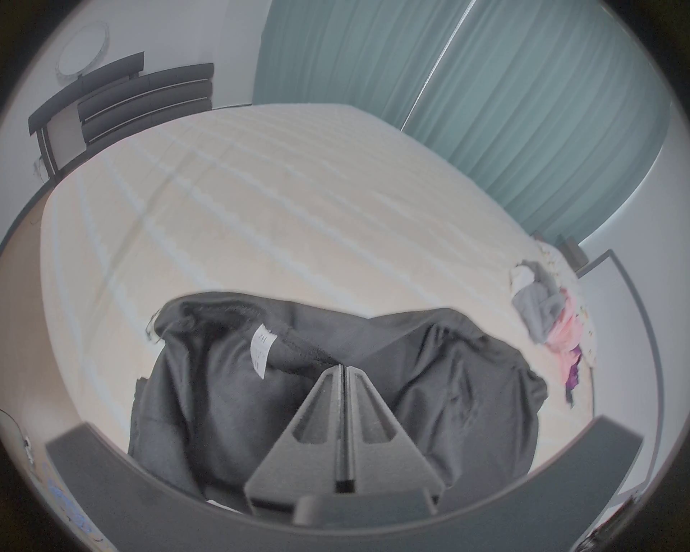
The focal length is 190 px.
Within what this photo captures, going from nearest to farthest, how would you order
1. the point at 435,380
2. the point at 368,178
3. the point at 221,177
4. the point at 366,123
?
the point at 435,380, the point at 221,177, the point at 368,178, the point at 366,123

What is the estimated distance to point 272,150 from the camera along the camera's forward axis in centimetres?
32.4

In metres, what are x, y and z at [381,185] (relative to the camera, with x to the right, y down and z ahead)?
(0.081, -0.196, 0.376)

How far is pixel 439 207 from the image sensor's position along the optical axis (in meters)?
0.432

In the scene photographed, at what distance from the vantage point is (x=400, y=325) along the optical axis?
0.195 m

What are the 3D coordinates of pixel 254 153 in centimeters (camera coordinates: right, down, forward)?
(-17.4, -23.6, 29.9)

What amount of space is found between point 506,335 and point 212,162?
62.2 centimetres

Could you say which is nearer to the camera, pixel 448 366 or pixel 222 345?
pixel 222 345

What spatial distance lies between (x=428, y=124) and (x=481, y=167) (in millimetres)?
486

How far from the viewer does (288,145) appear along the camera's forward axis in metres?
0.353

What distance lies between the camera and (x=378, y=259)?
25.4 centimetres

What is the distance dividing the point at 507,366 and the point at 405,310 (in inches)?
8.68

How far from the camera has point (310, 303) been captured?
0.190 m

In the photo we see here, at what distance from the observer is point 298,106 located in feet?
1.975

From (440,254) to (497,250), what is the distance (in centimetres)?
30.5

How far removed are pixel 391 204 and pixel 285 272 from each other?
0.837ft

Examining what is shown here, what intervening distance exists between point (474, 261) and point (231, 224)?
44.8cm

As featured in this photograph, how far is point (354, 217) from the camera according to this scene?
0.286 metres

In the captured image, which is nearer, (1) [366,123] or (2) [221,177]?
(2) [221,177]

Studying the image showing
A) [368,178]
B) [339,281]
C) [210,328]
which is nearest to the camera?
[210,328]

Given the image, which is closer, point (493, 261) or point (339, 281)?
point (339, 281)

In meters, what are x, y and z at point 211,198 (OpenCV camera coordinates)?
(-0.184, -0.107, 0.213)

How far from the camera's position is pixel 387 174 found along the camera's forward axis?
1.389ft
